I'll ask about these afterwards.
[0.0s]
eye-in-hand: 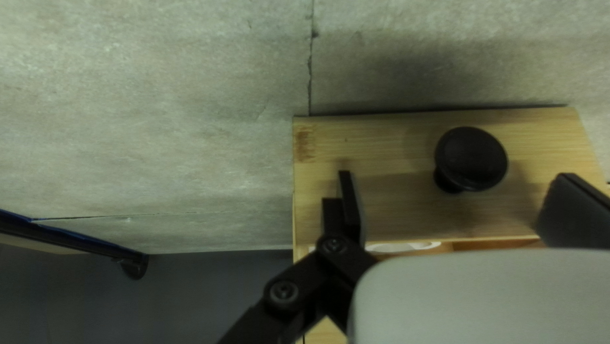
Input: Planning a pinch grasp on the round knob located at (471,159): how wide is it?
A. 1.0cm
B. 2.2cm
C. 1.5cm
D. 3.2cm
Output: D
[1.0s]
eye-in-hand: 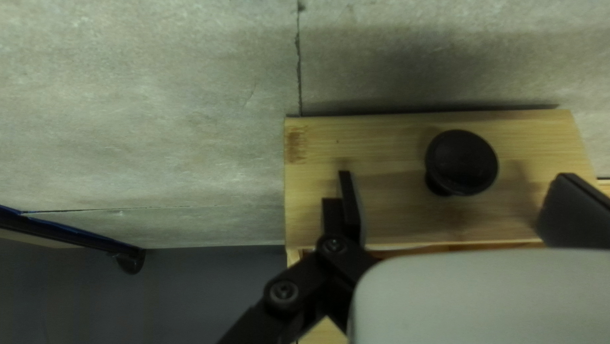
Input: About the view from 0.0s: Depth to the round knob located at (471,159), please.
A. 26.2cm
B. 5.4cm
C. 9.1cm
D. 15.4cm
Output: D
